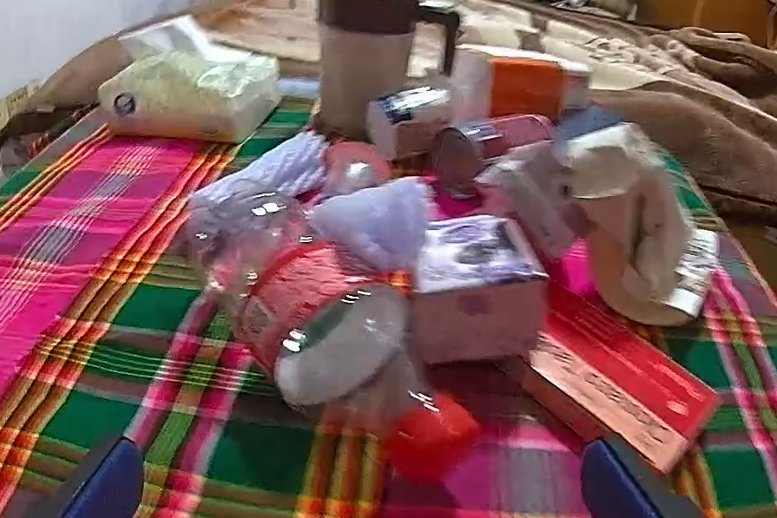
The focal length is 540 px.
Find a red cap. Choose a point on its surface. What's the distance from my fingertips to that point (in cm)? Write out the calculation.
Where the fingertips would meet: pixel (363, 422), depth ≈ 13.1 cm
Red cap: pixel (436, 433), depth ≈ 16.0 cm
Forward = object depth − fingertip depth = 16.0 − 13.1 = 2.9 cm
Right of the fingertips ≈ 2.3 cm
Down from the fingertips ≈ 1.2 cm
Total distance = √(forward² + right² + down²) = √(2.9² + 2.3² + 1.2²) = 3.9 cm
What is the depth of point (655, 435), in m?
0.183
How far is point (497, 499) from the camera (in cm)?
18.0
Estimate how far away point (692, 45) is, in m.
1.300
